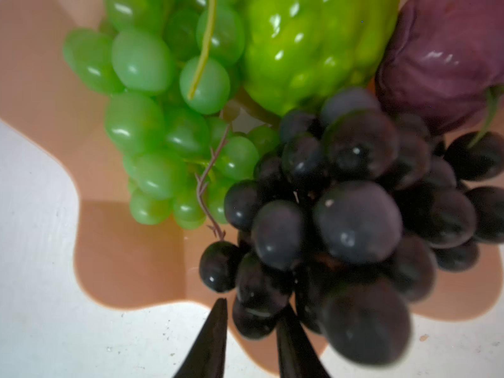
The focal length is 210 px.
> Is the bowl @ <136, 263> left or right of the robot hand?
Should be left.
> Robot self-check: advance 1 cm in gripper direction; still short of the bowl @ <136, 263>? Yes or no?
yes
